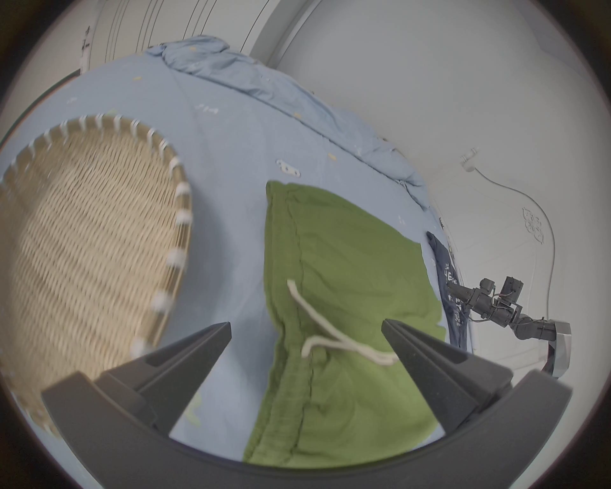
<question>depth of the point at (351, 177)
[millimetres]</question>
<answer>Estimated at 411 millimetres.</answer>
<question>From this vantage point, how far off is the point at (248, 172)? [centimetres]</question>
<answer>Roughly 22.8 centimetres.</answer>
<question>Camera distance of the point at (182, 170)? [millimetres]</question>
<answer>103 millimetres from the camera.</answer>
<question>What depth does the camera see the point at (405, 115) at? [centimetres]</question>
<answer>It's 108.7 centimetres away.</answer>
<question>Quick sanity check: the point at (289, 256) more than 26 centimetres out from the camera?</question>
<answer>No</answer>
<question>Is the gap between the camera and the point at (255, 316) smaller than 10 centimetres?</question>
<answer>No</answer>
